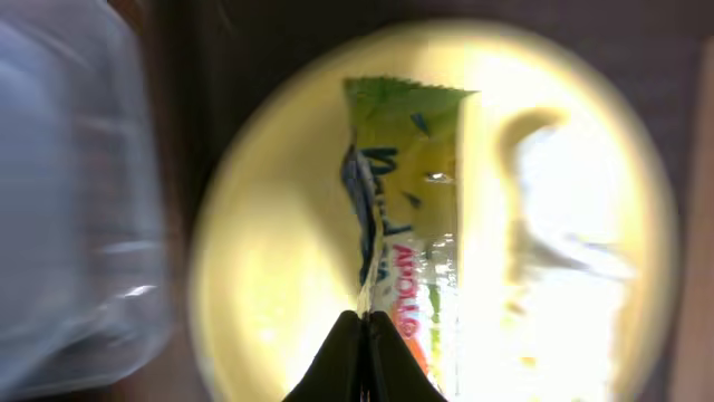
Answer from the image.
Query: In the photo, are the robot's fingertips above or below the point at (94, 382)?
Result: In the photo, the robot's fingertips are above the point at (94, 382).
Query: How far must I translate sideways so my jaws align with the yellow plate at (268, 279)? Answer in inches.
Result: It comes to 1.4 inches to the left.
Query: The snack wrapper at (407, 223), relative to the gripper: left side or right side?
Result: The answer is right.
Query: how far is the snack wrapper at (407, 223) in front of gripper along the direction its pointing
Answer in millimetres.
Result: I'd say 55 millimetres.
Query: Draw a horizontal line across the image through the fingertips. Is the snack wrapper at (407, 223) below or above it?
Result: The snack wrapper at (407, 223) appears above the fingertips in the image.
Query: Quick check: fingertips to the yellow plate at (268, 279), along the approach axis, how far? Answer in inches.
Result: Close to 1.7 inches.
